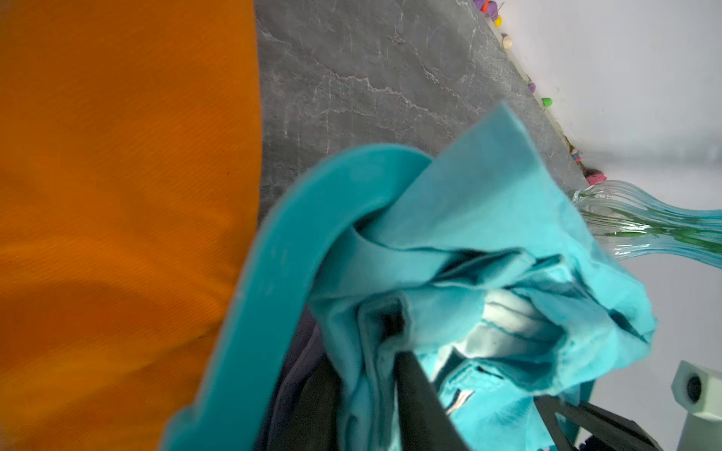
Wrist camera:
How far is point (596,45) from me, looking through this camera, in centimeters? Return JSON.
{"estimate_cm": 24.0}
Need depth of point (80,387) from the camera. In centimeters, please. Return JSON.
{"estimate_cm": 8.3}
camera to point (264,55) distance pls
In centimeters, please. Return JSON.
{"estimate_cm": 12.8}
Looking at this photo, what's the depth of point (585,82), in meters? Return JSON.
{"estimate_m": 0.283}
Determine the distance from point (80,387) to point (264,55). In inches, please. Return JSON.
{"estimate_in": 5.7}
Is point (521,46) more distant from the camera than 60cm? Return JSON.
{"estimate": false}
